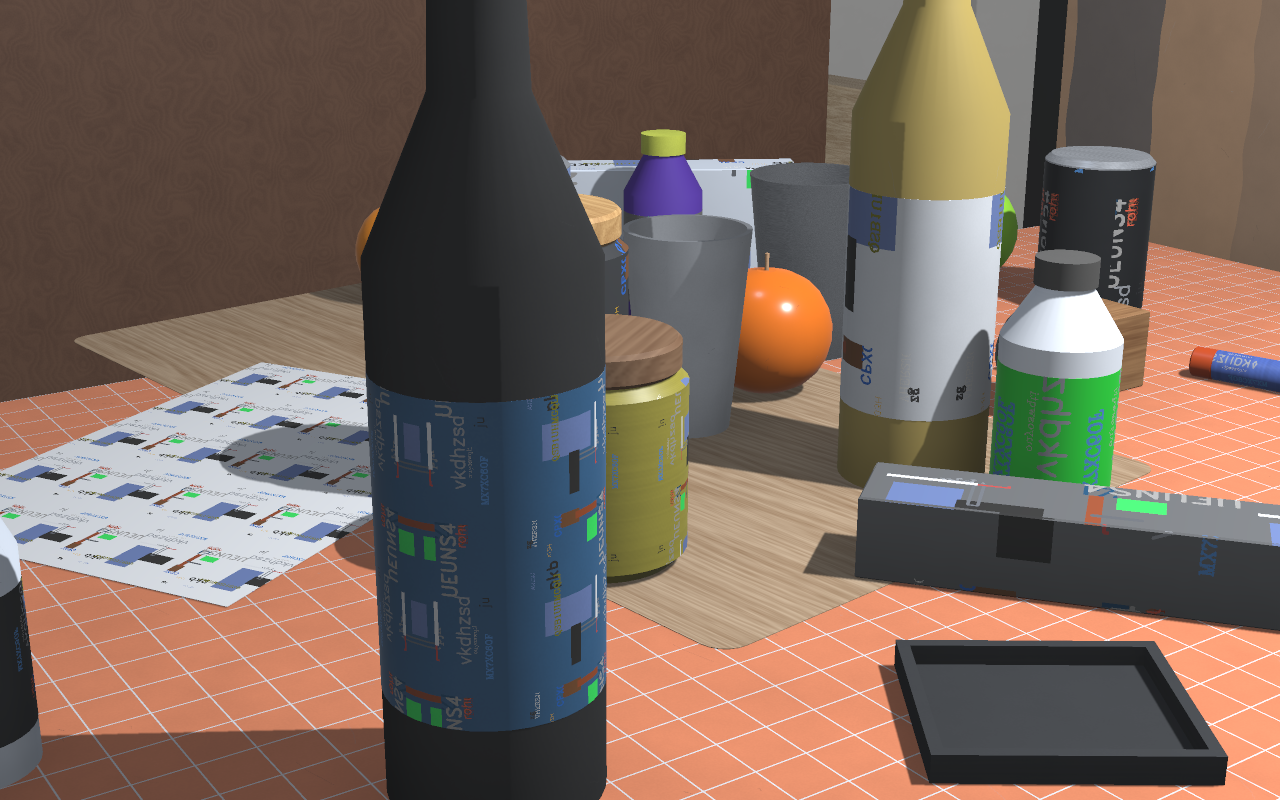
> What is the distance between the cup near column 694, row 300 and the can near column 1101, row 213, measured point to point?
around 37.7 centimeters
> Is it the can near column 1101, row 213 or the point at column 712, row 495 that's farther from the camera?
the can near column 1101, row 213
> Depth of the tray near column 1054, row 714 from the viewer?
around 61.9 centimeters
> Which object has the greater depth, the point at column 309, row 745 or the cup near column 694, row 300?
the cup near column 694, row 300
> Need the camera-distance difference: the point at column 284, row 697 minus the point at column 592, row 689.
around 8.6 centimeters
